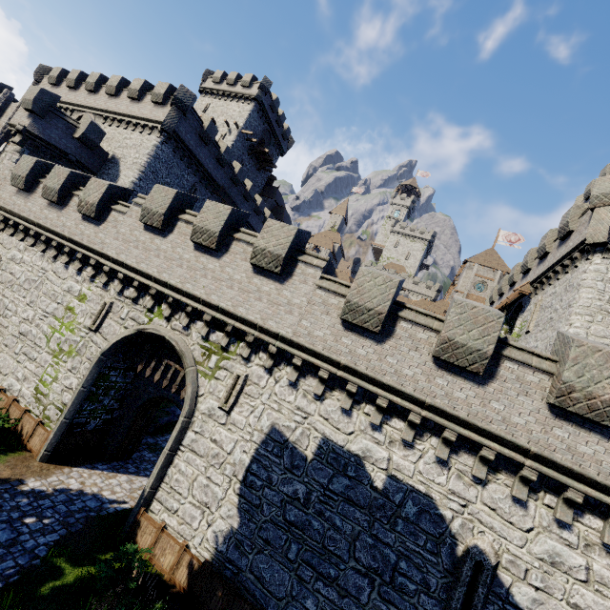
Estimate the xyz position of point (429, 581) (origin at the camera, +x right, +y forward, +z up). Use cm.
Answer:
(330, 809, -735)

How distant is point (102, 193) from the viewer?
14.3 metres

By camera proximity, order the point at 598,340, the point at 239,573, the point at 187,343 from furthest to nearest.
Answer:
the point at 598,340, the point at 187,343, the point at 239,573

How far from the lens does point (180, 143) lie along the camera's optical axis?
26.4 m

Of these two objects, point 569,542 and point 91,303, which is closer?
point 569,542

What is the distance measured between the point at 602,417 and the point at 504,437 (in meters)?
2.22

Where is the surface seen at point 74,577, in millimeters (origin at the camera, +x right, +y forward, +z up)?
(-6344, 8406, -7500)

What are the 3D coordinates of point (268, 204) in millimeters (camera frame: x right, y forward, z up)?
(-5737, 47688, 15722)

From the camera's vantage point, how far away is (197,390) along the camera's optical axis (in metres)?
11.3

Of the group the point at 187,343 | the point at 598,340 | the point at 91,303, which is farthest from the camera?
the point at 598,340

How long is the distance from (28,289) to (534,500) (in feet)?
72.0

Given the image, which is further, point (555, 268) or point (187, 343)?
point (555, 268)

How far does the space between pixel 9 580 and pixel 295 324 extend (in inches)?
388

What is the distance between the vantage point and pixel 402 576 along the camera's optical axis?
27.1 feet

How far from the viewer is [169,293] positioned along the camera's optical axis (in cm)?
1235

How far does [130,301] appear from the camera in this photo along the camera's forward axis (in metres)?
13.3

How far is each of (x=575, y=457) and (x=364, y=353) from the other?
5768 millimetres

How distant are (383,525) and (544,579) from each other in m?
3.89

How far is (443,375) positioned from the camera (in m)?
8.93

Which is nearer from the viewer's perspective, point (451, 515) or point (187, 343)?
point (451, 515)

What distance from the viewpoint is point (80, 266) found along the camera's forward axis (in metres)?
14.6

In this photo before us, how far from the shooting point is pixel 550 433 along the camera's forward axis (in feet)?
26.0

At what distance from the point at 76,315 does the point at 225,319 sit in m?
7.91
